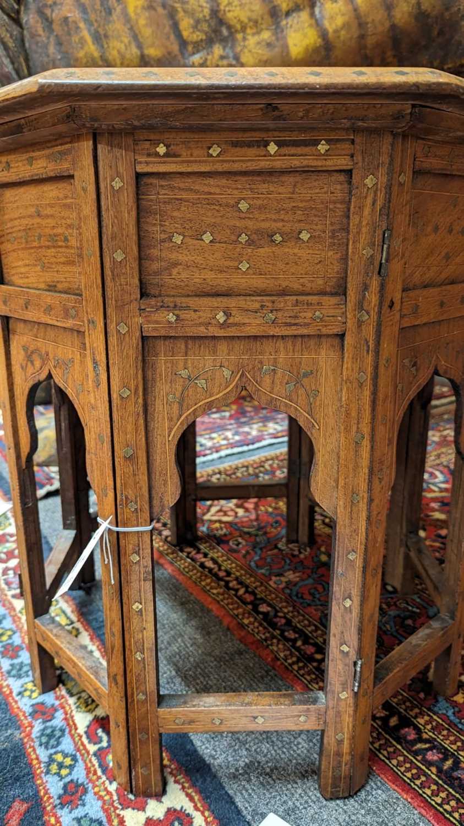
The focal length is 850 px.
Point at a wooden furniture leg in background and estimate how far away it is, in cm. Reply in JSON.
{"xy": [408, 492], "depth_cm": 111.4}
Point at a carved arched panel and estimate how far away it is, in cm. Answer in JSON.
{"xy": [223, 381], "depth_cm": 71.2}
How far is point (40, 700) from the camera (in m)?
0.95
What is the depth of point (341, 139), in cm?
65.7
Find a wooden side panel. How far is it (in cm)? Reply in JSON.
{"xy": [243, 232], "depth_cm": 67.6}
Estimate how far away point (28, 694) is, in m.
0.96
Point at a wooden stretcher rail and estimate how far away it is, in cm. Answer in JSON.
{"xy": [242, 711], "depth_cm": 78.3}
